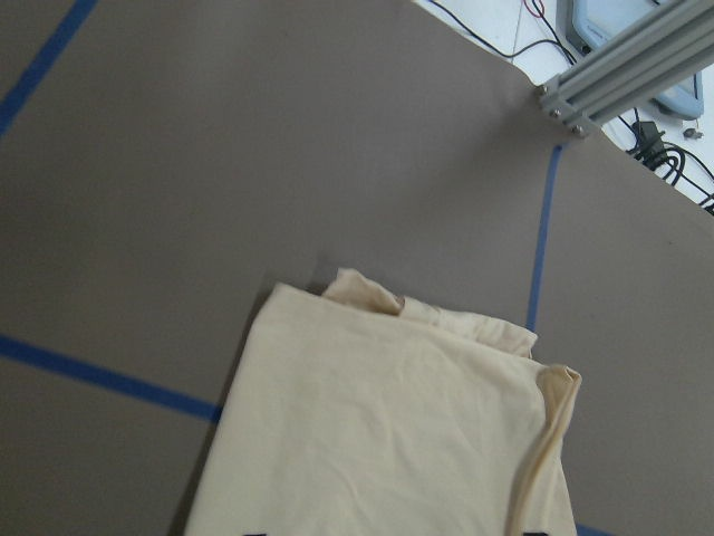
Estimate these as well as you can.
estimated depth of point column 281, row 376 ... 12.6 inches
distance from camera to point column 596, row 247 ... 20.0 inches
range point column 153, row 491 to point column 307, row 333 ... 4.9 inches
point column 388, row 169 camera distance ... 16.0 inches
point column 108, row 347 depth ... 11.0 inches
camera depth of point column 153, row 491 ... 10.7 inches
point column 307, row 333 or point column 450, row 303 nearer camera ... point column 307, row 333
